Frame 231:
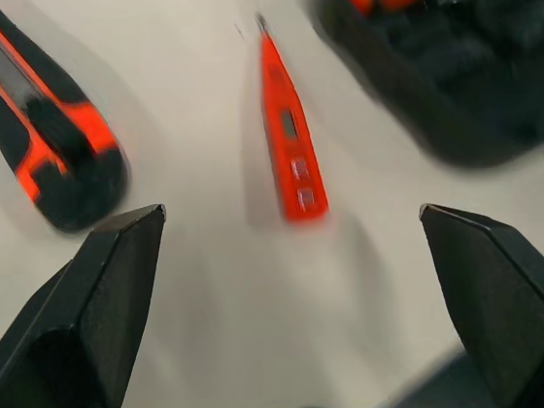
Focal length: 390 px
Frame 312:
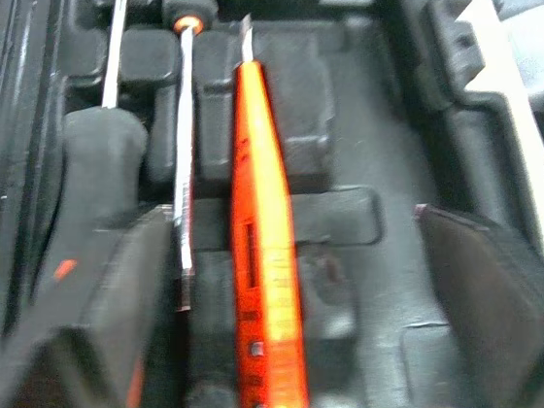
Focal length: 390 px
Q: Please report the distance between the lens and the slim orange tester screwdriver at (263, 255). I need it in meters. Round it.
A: 0.09 m
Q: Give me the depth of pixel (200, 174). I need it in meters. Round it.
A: 0.11 m
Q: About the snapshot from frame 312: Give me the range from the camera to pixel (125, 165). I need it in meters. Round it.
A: 0.10 m
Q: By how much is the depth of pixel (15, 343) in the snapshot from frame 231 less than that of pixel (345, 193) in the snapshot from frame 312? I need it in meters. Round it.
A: 0.07 m
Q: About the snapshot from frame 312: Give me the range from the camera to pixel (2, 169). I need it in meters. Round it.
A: 0.10 m
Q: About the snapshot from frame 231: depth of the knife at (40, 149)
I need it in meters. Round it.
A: 0.14 m
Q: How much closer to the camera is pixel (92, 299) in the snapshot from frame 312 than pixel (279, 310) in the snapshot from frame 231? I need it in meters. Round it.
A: 0.07 m
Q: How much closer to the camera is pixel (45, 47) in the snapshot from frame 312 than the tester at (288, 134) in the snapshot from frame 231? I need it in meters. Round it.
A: 0.05 m
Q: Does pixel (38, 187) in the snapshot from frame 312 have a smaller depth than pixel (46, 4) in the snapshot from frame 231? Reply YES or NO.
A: YES
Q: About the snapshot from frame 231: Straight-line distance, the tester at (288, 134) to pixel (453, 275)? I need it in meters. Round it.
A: 0.09 m
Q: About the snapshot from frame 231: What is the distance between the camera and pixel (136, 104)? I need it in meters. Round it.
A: 0.16 m
